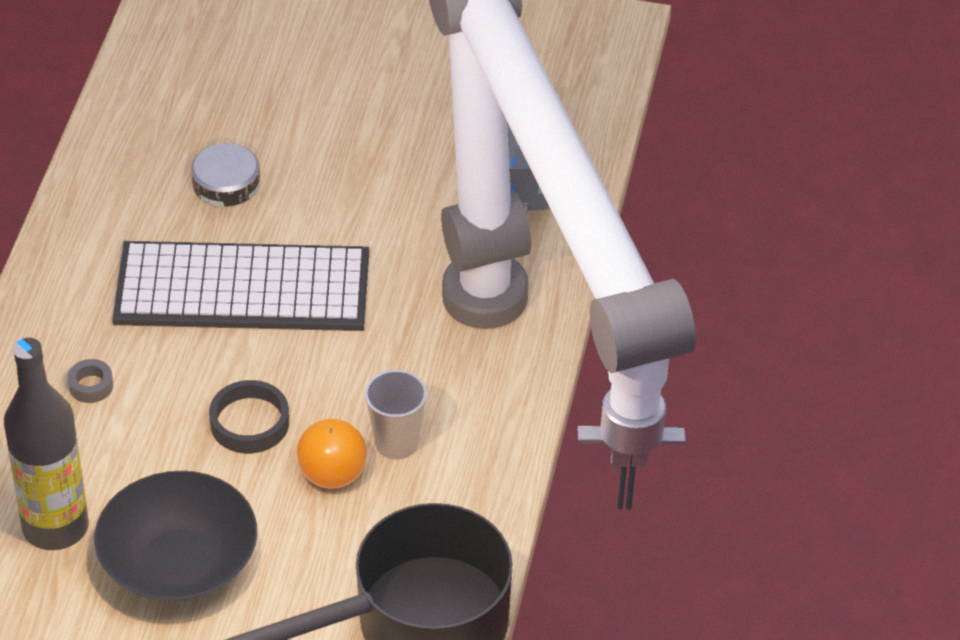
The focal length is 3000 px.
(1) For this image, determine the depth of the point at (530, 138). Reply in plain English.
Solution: The distance between the lens and the point at (530, 138) is 10.4 ft.
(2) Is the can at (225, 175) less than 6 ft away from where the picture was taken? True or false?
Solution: false
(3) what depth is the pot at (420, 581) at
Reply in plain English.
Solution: Measured from the camera, the pot at (420, 581) is 10.9 ft away.
